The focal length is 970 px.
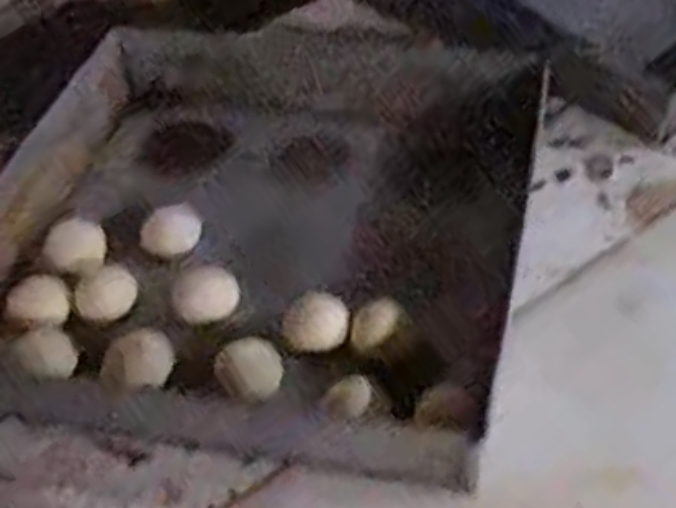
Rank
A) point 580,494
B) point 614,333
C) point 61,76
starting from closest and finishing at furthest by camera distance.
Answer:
1. point 580,494
2. point 614,333
3. point 61,76

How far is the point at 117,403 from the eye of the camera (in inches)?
26.71

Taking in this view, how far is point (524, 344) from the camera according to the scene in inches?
26.82

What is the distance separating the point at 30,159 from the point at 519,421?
46.3 cm

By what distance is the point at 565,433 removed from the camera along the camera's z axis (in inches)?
25.22

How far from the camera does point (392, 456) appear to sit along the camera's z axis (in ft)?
2.045

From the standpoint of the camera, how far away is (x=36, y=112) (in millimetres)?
802

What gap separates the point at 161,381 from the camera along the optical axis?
0.688m

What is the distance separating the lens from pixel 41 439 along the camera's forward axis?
668 mm

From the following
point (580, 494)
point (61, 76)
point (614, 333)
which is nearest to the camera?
point (580, 494)

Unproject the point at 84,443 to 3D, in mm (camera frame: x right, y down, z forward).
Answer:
(-171, 129, 665)

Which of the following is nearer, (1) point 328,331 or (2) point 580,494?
(2) point 580,494

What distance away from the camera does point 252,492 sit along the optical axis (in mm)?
631

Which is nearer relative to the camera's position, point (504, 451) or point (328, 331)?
point (504, 451)

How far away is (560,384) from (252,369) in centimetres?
21.5

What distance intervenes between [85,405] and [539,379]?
0.316m

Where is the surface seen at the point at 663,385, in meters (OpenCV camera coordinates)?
(0.228, 0.093, 0.663)

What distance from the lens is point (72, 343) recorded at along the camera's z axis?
70.9cm

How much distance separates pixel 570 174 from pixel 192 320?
0.335 meters

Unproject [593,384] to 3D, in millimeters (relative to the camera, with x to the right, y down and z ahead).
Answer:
(179, 92, 666)

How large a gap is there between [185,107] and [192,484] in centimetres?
37.9

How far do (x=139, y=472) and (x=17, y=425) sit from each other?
0.315 feet
